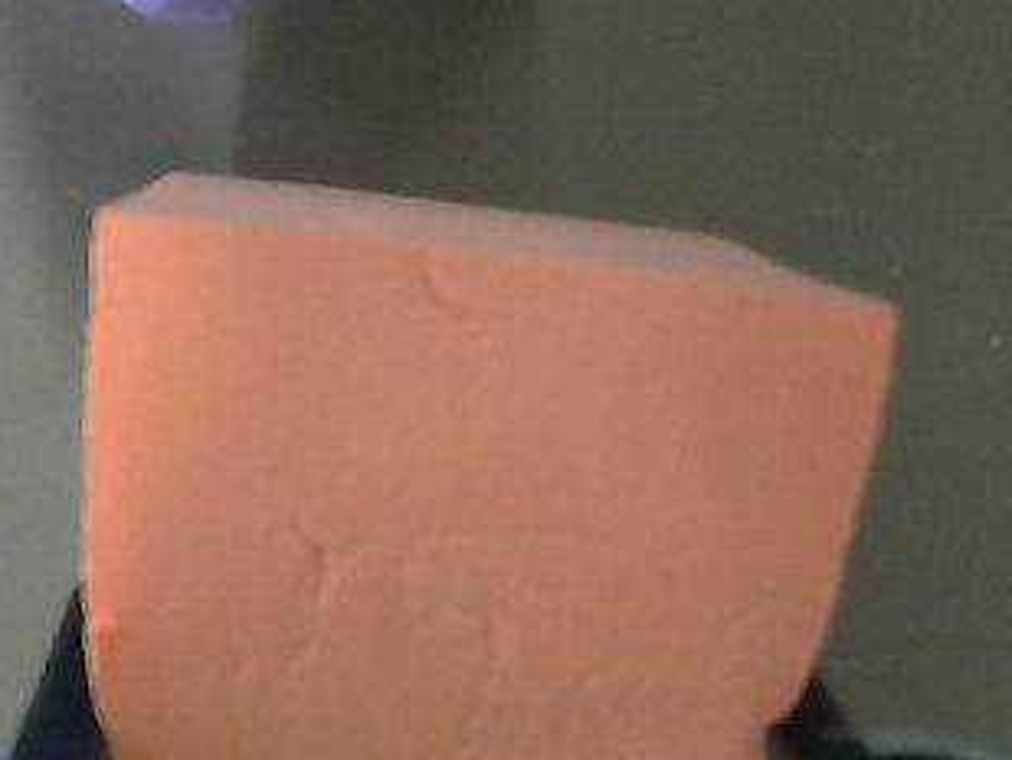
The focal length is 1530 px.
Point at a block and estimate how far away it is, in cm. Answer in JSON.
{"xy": [469, 502], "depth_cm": 12.6}
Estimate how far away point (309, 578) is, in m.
0.129
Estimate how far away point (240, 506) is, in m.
0.129
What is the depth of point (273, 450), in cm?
12.8
